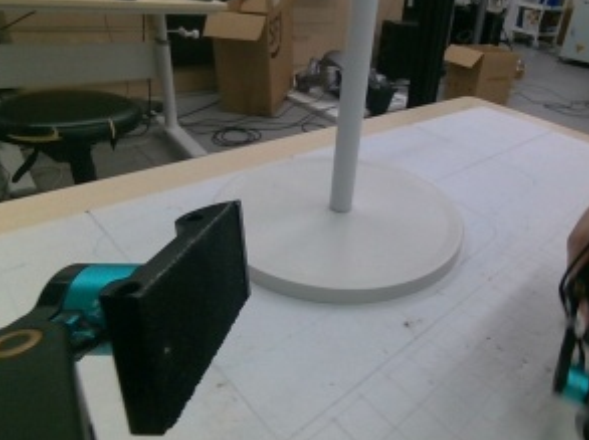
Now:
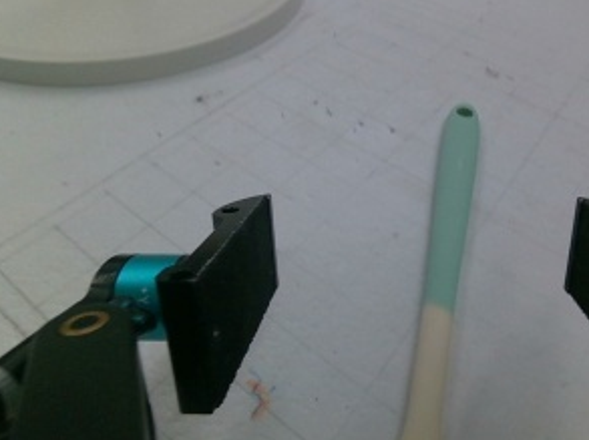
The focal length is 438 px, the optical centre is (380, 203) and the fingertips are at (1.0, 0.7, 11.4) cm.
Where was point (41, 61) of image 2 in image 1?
[305, 284]
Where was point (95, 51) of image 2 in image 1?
[337, 279]
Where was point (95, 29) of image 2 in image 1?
[333, 260]
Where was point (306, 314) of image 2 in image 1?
out of view
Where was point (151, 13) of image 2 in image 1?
[366, 250]
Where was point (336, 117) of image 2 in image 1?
[506, 353]
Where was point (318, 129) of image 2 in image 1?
[495, 362]
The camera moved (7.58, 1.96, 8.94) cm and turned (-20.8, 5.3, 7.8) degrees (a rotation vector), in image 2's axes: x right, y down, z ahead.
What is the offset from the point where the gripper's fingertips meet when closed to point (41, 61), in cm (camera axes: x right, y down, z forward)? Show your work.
In image 1: (305, 284)
Lens distortion: small
Without the rotation = (305, 284) rotated by (20.8, -5.3, -7.8) degrees = (264, 136)
Parallax in x = 264 - 41 = 223 px
Pixels from centre = 264 - 380 = -116 px
Depth = (focal length * move right - pixels from centre * move ahead) / parallax = (438 * 7.58 - (-116) * 8.94) / 223 = (3320.04 - (-1037.04)) / 223 = 4357.08 / 223 = 19.5 cm
Right of the camera: about -15.3 cm
Down from the camera: about -6.4 cm
From the fingertips = (right, down, depth) - fingertips = (-15.3, -6.4, 19.5) - (1.0, 0.7, 11.4) = (-16.3, -7.1, 8.1) cm
Between the fingers? no
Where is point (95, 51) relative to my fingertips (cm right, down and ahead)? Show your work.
In image 1: (337, 279)
Lens distortion: small
Without the rotation = (337, 279) rotated by (20.8, -5.3, -7.8) degrees = (295, 127)
Parallax in x = 295 - 95 = 200 px
Pixels from centre = 295 - 380 = -85 px
Depth = (focal length * move right - pixels from centre * move ahead) / parallax = (438 * 7.58 - (-85) * 8.94) / 200 = (3320.04 - (-759.9)) / 200 = 4079.94 / 200 = 20.4 cm
Right of the camera: about -13.4 cm
Down from the camera: about -7.2 cm
From the fingertips = (right, down, depth) - fingertips = (-13.4, -7.2, 20.4) - (1.0, 0.7, 11.4) = (-14.4, -7.9, 9.0) cm
Between the fingers? no
